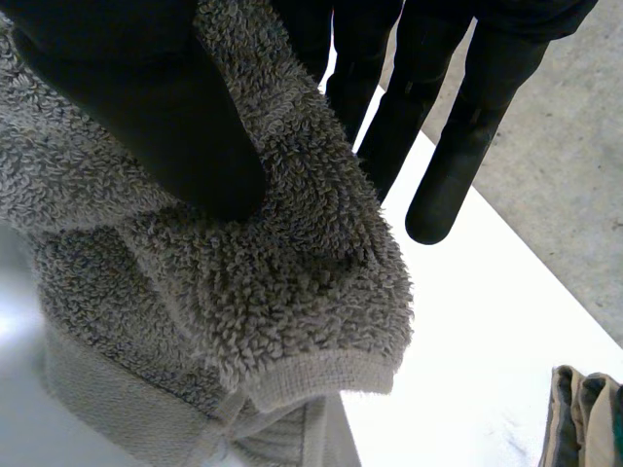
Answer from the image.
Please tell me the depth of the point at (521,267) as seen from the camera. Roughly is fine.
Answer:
The estimated depth of the point at (521,267) from the camera is 0.50 m.
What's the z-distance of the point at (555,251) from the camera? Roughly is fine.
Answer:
The depth of the point at (555,251) is 0.57 m.
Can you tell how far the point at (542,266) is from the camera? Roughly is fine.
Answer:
The distance between the lens and the point at (542,266) is 0.56 m.
